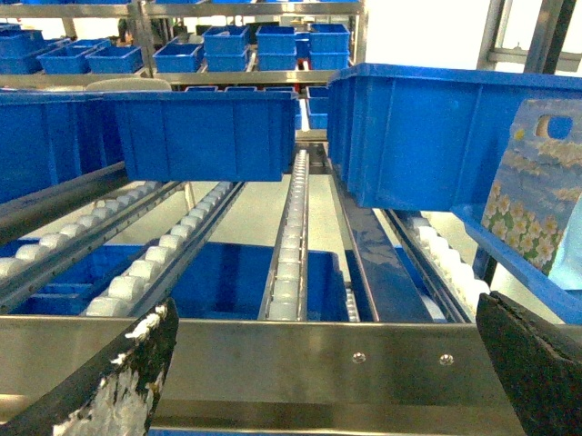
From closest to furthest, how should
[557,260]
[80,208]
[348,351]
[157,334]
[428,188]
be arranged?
1. [157,334]
2. [348,351]
3. [557,260]
4. [428,188]
5. [80,208]

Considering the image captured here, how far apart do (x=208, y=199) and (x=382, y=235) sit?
33.8 centimetres

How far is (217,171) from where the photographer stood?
0.71 meters

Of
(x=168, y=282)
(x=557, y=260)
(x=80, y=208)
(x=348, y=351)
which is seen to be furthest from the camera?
(x=80, y=208)

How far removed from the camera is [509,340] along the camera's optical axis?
89 mm

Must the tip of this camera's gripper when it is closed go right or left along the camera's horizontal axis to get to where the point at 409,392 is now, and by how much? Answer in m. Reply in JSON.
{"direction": "right", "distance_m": 0.060}

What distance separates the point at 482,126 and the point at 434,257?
6.53 inches

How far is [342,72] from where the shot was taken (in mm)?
521

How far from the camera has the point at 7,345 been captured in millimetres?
248

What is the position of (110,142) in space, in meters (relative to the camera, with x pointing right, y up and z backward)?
(-0.386, 0.169, -0.735)

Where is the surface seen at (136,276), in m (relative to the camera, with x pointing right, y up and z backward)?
(-0.158, -0.049, -0.350)

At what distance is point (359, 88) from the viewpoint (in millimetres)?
435

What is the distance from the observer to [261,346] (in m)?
0.23

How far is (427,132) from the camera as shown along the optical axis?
1.419ft

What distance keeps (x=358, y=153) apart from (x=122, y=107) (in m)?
0.46

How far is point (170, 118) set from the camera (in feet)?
2.20

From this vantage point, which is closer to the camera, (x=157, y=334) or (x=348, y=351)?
(x=157, y=334)

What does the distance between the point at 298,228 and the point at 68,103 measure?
0.47 metres

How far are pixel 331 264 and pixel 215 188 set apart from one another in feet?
1.15

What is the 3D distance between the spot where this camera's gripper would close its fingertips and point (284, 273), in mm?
267

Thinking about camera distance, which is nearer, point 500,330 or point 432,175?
point 500,330

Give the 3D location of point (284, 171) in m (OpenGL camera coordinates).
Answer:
(-0.036, 0.111, -0.741)

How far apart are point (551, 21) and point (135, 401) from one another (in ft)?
3.42

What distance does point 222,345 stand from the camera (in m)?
0.23

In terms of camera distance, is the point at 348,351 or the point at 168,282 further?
the point at 168,282

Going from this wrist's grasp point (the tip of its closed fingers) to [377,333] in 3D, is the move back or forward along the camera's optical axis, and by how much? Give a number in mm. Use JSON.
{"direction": "forward", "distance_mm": 131}

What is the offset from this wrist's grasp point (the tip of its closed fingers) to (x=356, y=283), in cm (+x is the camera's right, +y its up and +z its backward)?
(4.0, -3.0, -23.4)
